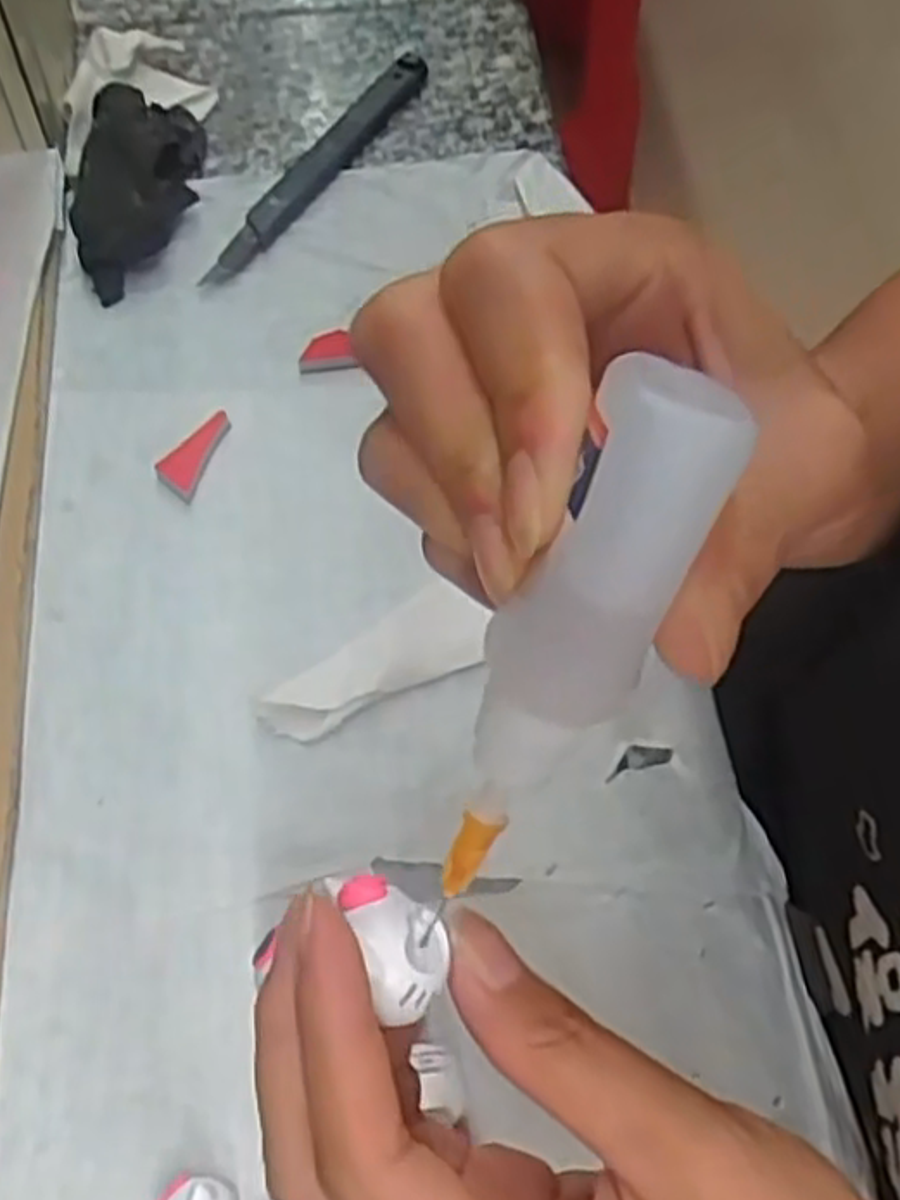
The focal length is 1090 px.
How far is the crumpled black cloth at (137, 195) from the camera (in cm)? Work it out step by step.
Edges: (155, 103), (107, 308)
Real size ≈ 8.2 cm
Size in pixels = √((155 − 107)² + (308 − 103)²) = 211 px
Depth = focal length × real size / size in pixels = 1090 × 8.2 / 211 = 42.4 cm
